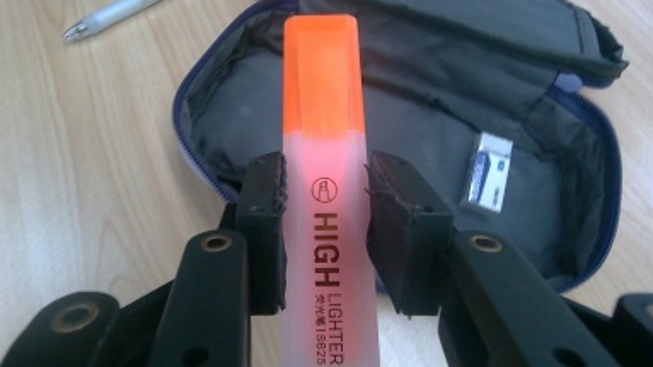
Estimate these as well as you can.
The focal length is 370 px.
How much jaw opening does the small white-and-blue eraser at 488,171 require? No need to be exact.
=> 2 cm.
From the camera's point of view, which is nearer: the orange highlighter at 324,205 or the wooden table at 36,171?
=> The orange highlighter.
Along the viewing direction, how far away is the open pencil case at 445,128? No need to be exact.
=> 22 cm.
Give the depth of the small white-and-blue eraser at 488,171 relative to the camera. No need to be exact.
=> 19 cm.
